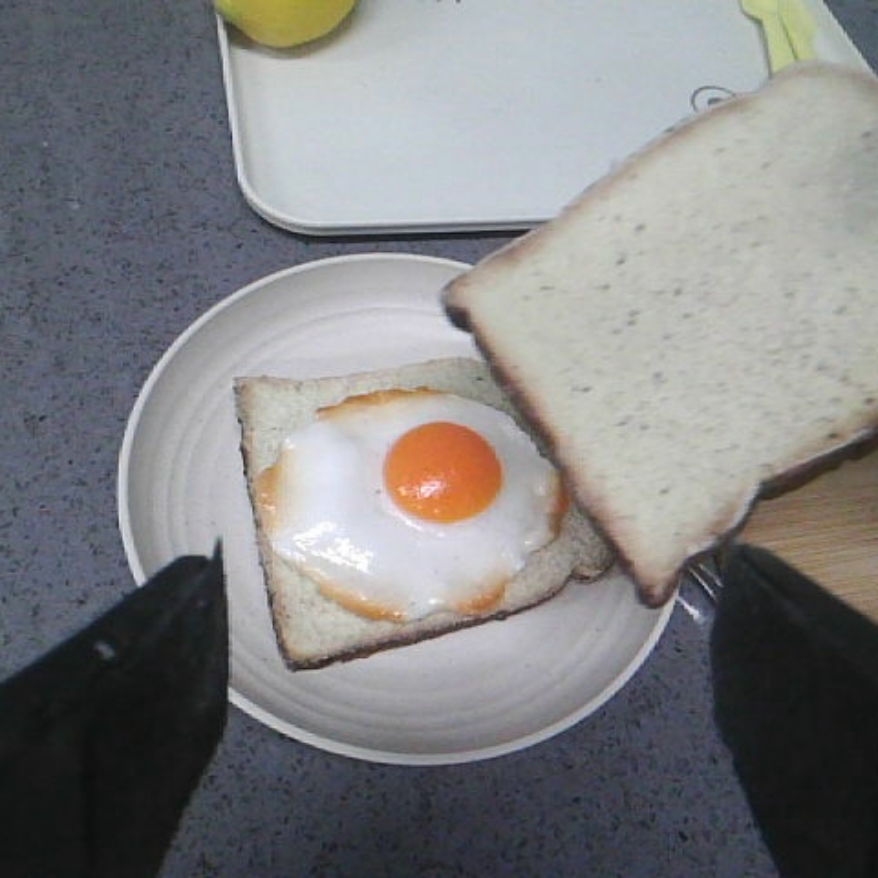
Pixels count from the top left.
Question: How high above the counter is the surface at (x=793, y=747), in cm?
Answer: 21.4 cm

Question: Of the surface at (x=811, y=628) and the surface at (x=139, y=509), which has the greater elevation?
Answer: the surface at (x=811, y=628)

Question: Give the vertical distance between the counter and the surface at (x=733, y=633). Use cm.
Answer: 20.7 cm

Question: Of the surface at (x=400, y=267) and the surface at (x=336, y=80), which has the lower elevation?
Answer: the surface at (x=336, y=80)

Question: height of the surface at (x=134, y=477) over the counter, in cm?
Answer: 2.3 cm

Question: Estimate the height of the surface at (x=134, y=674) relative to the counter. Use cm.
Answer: 21.1 cm

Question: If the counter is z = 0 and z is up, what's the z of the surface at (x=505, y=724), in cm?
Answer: 1.5 cm

